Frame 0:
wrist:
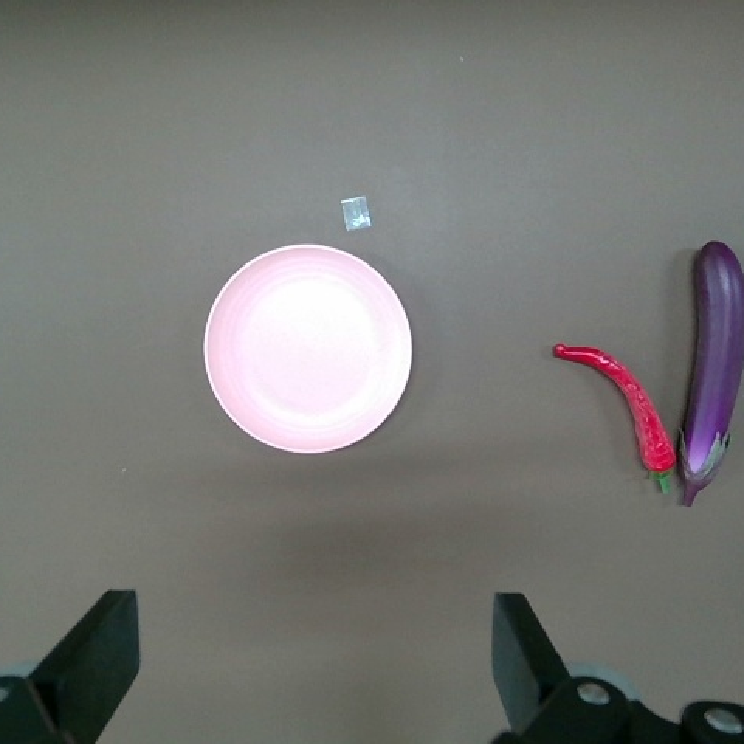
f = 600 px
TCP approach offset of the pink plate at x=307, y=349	427 mm
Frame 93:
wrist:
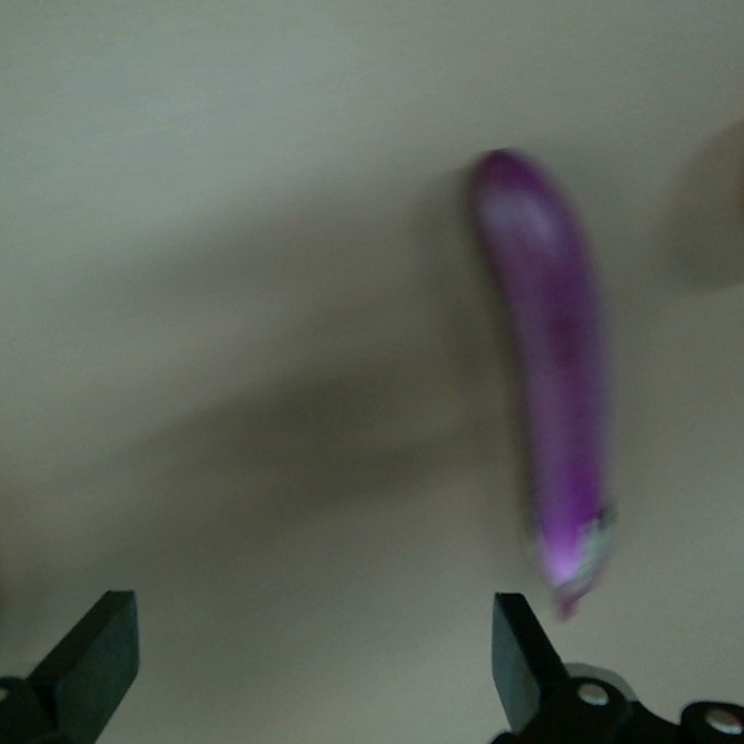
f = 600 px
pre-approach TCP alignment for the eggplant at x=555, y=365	right 99 mm, up 59 mm
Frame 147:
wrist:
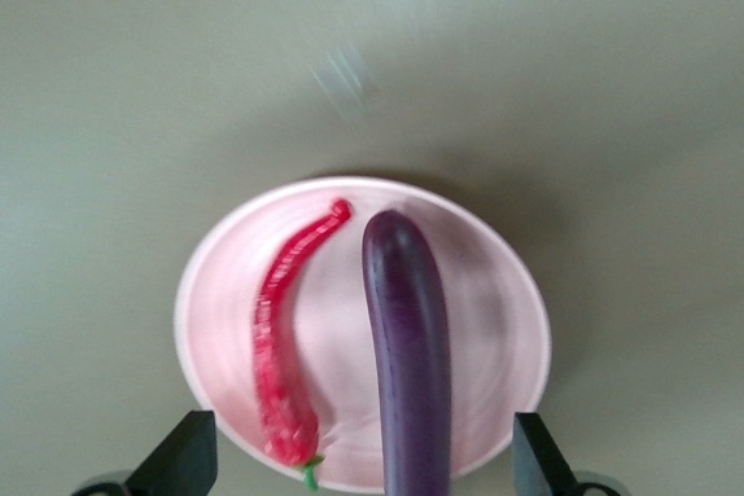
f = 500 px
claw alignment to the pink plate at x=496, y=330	right 63 mm, up 0 mm
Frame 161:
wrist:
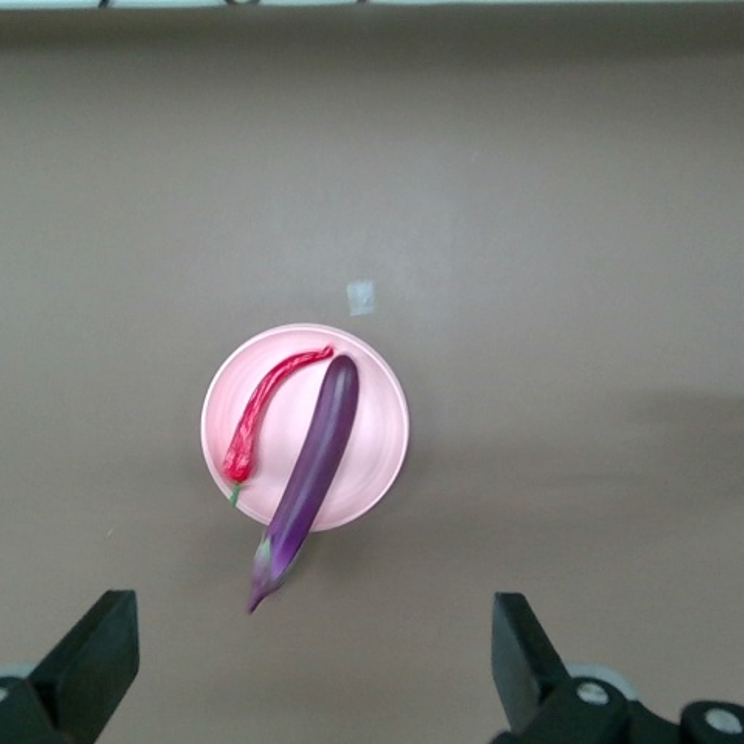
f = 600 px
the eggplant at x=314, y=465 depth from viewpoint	557 mm
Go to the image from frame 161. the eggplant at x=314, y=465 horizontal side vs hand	left
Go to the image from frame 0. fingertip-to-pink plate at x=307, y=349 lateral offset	left 37 mm
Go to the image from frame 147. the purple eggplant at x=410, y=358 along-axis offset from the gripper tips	80 mm
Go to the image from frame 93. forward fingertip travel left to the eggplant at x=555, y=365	108 mm
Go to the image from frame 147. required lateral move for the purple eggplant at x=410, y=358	right
